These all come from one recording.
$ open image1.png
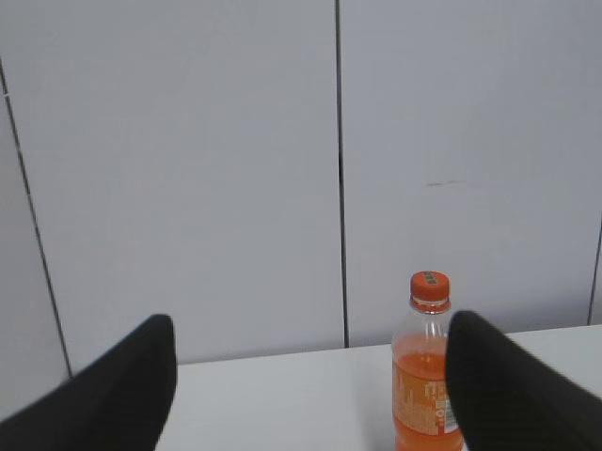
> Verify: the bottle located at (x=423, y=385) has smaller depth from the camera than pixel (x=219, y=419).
Yes.
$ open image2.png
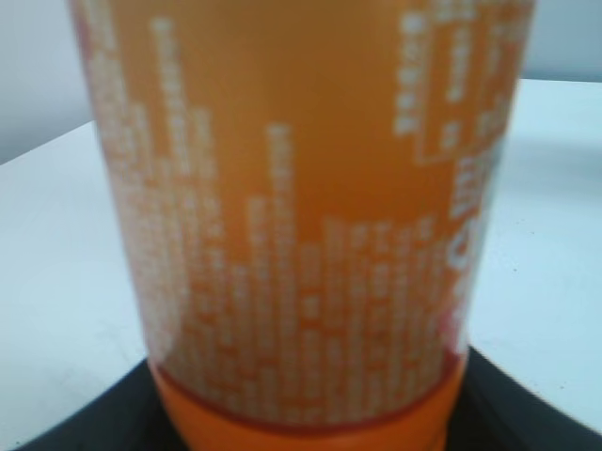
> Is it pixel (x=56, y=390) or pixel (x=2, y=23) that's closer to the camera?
pixel (x=56, y=390)
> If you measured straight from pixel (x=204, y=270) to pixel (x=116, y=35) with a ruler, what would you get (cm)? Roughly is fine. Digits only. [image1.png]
31
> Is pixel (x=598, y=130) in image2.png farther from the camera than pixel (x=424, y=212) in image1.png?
No.
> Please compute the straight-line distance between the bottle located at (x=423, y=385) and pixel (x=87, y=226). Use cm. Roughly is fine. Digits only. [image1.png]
47
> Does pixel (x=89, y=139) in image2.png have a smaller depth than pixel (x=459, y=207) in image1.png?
Yes.
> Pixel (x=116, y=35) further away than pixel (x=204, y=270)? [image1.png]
No.
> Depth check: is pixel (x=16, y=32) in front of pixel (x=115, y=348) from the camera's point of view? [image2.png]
No.
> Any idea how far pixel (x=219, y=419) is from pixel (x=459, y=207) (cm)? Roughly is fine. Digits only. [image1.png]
42
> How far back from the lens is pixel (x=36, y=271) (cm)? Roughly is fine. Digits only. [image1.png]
61
